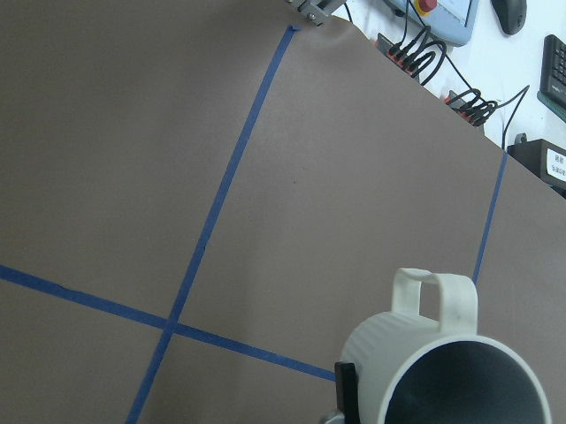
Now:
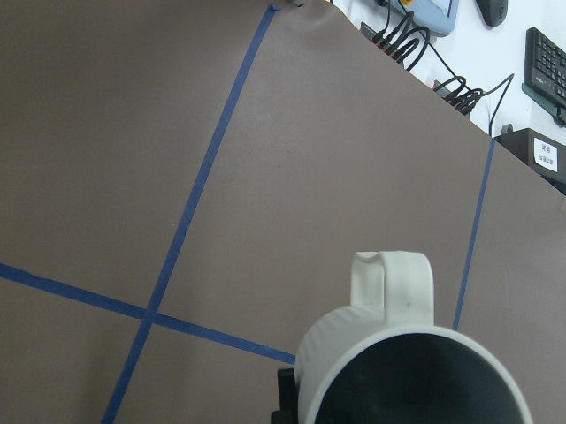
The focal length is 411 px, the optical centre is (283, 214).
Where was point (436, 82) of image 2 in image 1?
[451, 93]
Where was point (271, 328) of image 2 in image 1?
[283, 338]
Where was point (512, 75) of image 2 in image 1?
[527, 86]
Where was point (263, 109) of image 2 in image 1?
[281, 127]
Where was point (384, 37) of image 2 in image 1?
[400, 49]
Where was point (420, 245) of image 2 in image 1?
[429, 257]
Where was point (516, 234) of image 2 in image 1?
[526, 246]
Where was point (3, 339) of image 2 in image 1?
[37, 347]
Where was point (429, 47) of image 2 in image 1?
[446, 59]
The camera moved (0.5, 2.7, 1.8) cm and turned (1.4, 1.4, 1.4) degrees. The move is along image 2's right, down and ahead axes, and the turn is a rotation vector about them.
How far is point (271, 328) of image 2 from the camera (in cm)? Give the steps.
In image 1: (283, 338)
Lens distortion: small
Corrected for the turn = (283, 338) rotated by (-1.4, -1.4, -1.4) degrees = (276, 349)
Shift in y = 349 − 328 = 21 px
Pixels from centre = 349 − 214 = 135 px
Depth = (focal length × move down − pixels from centre × move ahead) ÷ shift = (411 × 2.7 − 135 × 1.8) ÷ 21 = (1109.7 − 243) ÷ 21 = 866.7 ÷ 21 = 41.3 cm
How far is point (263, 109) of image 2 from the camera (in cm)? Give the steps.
In image 1: (281, 127)
Lens distortion: small
Corrected for the turn = (281, 127) rotated by (-1.4, -1.4, -1.4) degrees = (269, 138)
Shift in y = 138 − 109 = 29 px
Pixels from centre = 138 − 214 = -76 px
Depth = (focal length × move down − pixels from centre × move ahead) ÷ shift = (411 × 2.7 − (-76) × 1.8) ÷ 29 = (1109.7 − (-136.8)) ÷ 29 = 1246.5 ÷ 29 = 43.0 cm
